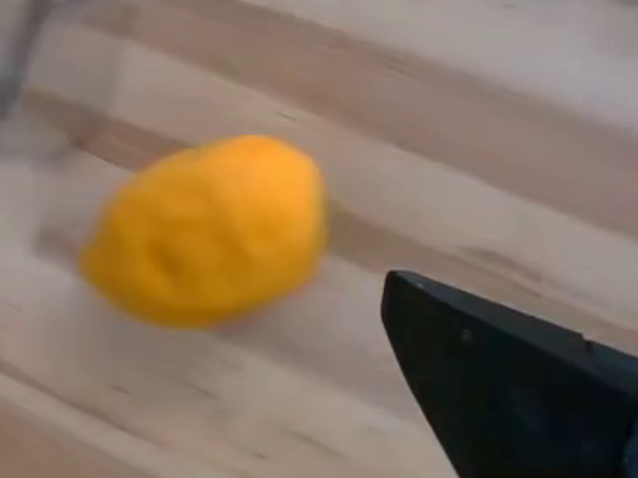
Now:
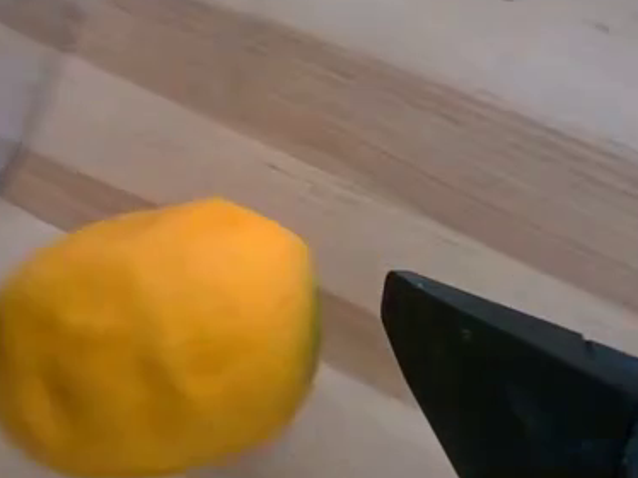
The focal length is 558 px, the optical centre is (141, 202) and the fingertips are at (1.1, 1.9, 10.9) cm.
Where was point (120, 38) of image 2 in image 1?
[164, 26]
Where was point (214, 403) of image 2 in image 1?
[266, 261]
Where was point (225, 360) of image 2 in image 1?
[272, 233]
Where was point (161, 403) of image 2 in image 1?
[231, 261]
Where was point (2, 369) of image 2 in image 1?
[119, 253]
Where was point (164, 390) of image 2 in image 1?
[234, 253]
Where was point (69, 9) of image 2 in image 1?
[127, 7]
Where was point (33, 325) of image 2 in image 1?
[140, 221]
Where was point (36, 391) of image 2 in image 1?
[146, 264]
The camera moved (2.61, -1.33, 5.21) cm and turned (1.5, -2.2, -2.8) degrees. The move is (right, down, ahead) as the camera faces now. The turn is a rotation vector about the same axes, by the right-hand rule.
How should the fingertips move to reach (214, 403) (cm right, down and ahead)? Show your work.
Match in image 1: (266, 261)
Lens distortion: small
With the camera's turn undone = (266, 261) rotated by (-1.5, 2.2, 2.8) degrees = (286, 283)
Shift in y = 283 - 403 = -120 px
Pixels from centre = 283 - 202 = 81 px
Depth = (focal length * move down - pixels from centre * move ahead) / shift = (558 * (-1.33) - 81 * 5.21) / (-120) = (-742.14 - 422.01) / (-120) = -1164.15 / (-120) = 9.7 cm
Right of the camera = (x - centre x) * depth / focal length = (214 - 141) * 9.7 / 558 = 1.3 cm
Down from the camera = (y - centre y) * depth / focal length = (403 - 202) * 9.7 / 558 = 3.5 cm
From the fingertips = (right, down, depth) - fingertips = (1.3, 3.5, 9.7) - (1.1, 1.9, 10.9) = (0.2, 1.6, -1.2) cm
Would closing now pinch that exact spot? maybe
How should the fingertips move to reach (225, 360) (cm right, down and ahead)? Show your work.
Match in image 1: (272, 233)
Lens distortion: small
With the camera's turn undone = (272, 233) rotated by (-1.5, 2.2, 2.8) degrees = (293, 255)
Shift in y = 255 - 360 = -105 px
Pixels from centre = 255 - 202 = 53 px
Depth = (focal length * move down - pixels from centre * move ahead) / shift = (558 * (-1.33) - 53 * 5.21) / (-105) = (-742.14 - 276.13) / (-105) = -1018.27 / (-105) = 9.7 cm
Right of the camera = (x - centre x) * depth / focal length = (225 - 141) * 9.7 / 558 = 1.5 cm
Down from the camera = (y - centre y) * depth / focal length = (360 - 202) * 9.7 / 558 = 2.7 cm
From the fingertips = (right, down, depth) - fingertips = (1.5, 2.7, 9.7) - (1.1, 1.9, 10.9) = (0.4, 0.8, -1.2) cm
Would closing now pinch that exact spot? yes
